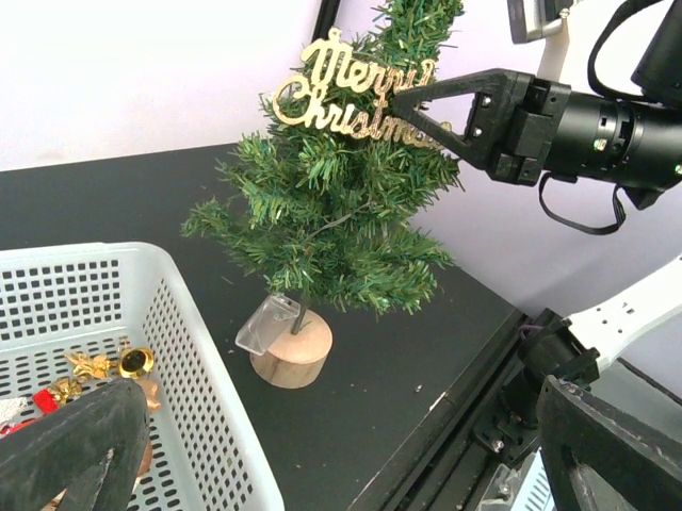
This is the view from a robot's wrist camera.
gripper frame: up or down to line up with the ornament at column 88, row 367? Down.
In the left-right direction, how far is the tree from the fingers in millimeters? 12 millimetres to the left.
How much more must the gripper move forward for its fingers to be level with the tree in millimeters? Roughly 260 millimetres.
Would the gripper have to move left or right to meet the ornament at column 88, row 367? Left.
